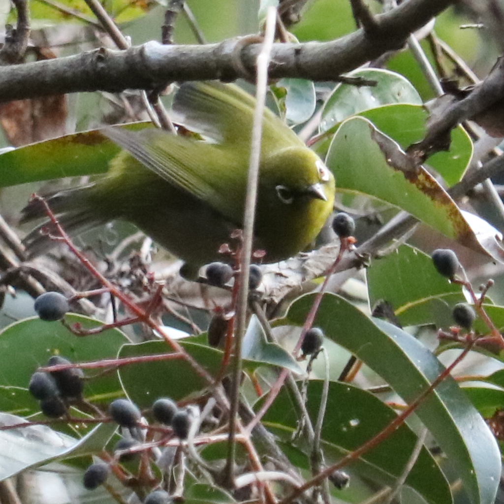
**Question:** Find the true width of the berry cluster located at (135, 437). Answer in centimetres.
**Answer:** approx. 3.7 centimetres

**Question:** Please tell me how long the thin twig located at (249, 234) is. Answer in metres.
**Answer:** approx. 0.138 metres

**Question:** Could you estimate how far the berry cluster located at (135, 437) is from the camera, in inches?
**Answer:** approx. 17.1 inches

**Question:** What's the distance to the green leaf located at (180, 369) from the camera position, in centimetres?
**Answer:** approx. 45.1 centimetres

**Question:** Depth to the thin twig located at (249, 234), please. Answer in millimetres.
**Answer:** approx. 381 millimetres

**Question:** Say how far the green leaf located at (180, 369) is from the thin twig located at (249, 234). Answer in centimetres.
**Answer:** approx. 8.8 centimetres

